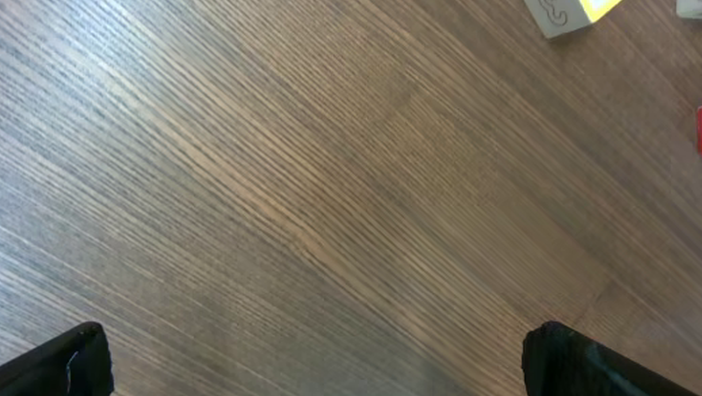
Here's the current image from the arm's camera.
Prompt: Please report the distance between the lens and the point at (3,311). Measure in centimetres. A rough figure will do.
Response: 17 centimetres

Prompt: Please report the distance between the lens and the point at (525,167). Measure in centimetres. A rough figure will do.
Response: 24 centimetres

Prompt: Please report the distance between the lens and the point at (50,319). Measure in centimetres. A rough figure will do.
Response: 18 centimetres

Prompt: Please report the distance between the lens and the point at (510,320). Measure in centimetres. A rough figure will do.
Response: 25 centimetres

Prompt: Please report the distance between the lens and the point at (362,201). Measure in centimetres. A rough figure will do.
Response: 22 centimetres

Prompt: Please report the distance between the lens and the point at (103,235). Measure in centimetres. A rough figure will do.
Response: 18 centimetres

